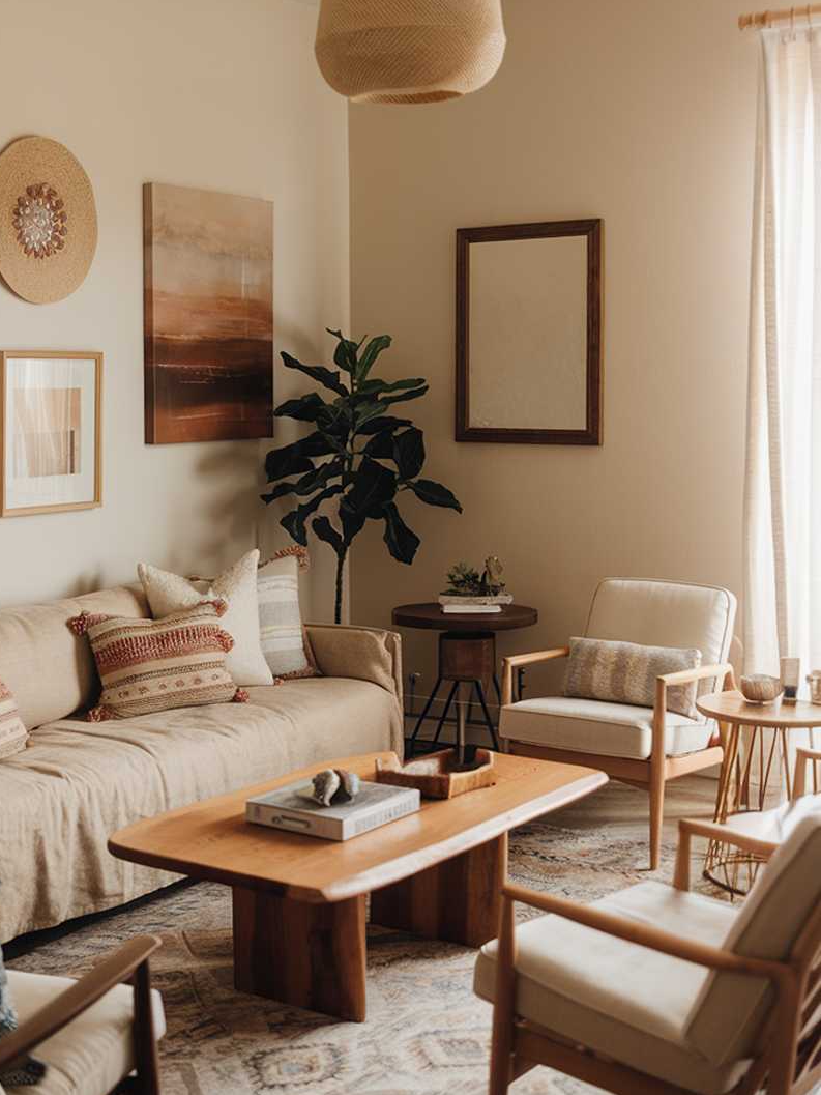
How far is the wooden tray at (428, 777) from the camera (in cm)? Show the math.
Edges: (377, 783), (494, 753)
Physical size: about 31.3 cm
Size in pixels = sqrt((494 - 377)^2 + (783 - 753)^2) = 121 px
Focal length: about 1470 px
Distance = focal length * physical size / size in pixels = 1470 * 31.3 / 121 = 380.3 cm
